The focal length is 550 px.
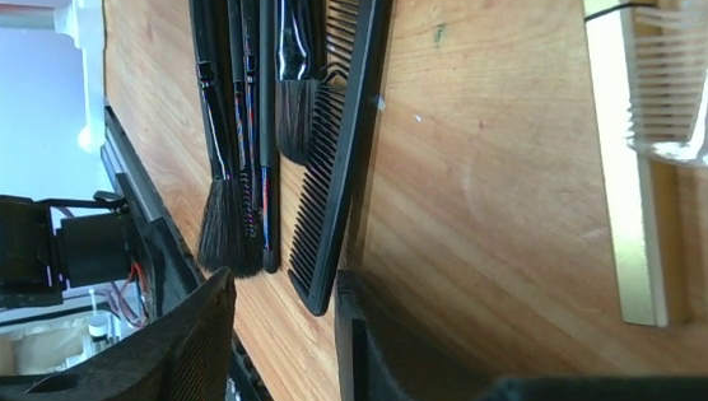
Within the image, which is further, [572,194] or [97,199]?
[97,199]

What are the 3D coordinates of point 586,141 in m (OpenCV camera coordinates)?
(0.033, -0.008, 0.081)

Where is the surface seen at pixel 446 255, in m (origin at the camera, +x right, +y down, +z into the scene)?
(0.018, 0.011, 0.111)

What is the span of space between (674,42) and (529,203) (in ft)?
0.103

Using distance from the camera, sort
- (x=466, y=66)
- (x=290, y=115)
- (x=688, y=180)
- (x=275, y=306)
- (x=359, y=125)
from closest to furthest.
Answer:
(x=688, y=180) < (x=466, y=66) < (x=359, y=125) < (x=290, y=115) < (x=275, y=306)

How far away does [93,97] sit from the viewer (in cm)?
62.0

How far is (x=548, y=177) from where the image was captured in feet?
0.286

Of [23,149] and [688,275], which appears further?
[23,149]

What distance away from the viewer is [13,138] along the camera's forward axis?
0.666 metres

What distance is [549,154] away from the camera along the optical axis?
0.086 m

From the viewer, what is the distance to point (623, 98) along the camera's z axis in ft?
0.240

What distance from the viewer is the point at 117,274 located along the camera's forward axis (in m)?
0.466

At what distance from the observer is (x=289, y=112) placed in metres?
0.154

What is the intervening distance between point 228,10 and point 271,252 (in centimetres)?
8.8

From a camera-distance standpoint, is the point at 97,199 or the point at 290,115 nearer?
the point at 290,115

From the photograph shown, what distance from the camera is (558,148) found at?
0.279ft

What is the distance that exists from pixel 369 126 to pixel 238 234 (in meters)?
0.091

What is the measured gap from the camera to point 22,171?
686mm

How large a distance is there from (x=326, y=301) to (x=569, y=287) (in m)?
0.084

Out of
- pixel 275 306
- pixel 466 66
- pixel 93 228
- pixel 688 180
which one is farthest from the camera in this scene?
pixel 93 228

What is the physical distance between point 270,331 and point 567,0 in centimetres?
16.6

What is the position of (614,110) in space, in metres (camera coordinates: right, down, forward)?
(0.034, -0.012, 0.074)

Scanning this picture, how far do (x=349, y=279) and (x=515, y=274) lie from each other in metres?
0.046
